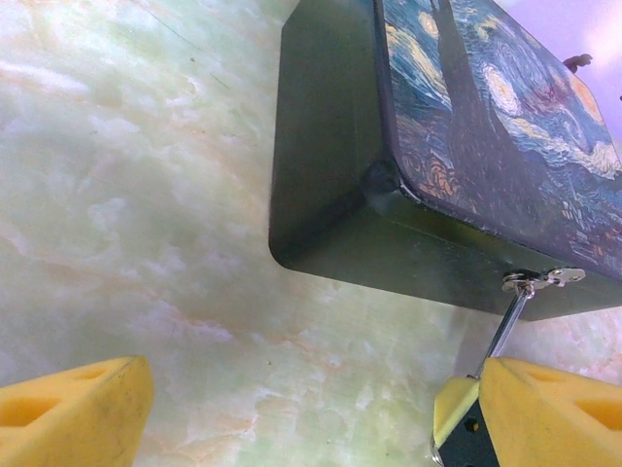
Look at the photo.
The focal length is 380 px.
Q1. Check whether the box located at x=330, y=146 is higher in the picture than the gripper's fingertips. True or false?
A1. True.

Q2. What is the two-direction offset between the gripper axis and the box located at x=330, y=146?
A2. Right: 0.005m, then up: 0.027m.

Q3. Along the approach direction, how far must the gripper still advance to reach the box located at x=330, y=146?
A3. About 0.086m.

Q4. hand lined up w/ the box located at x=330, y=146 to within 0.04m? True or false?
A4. True.

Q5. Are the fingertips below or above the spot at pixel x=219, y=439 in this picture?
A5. Above.

